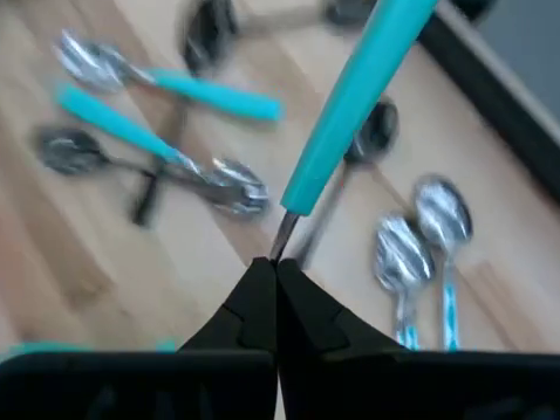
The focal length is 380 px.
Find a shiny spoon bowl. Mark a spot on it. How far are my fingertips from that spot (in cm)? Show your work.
Where the fingertips would meet: at (273, 275), depth: about 10.9 cm
Shiny spoon bowl: at (403, 262), depth: about 27.8 cm
Forward = object depth - fingertip depth = 27.8 - 10.9 = 16.9 cm
Right of the fingertips: about 11.2 cm
Down from the fingertips: about 1.9 cm
Distance = sqrt(forward^2 + right^2 + down^2) = sqrt(16.9^2 + 11.2^2 + 1.9^2) = 20.4 cm
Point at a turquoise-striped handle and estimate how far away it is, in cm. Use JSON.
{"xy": [398, 18], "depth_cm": 8.7}
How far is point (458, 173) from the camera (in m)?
0.299
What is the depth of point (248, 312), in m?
0.071
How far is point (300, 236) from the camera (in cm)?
29.4
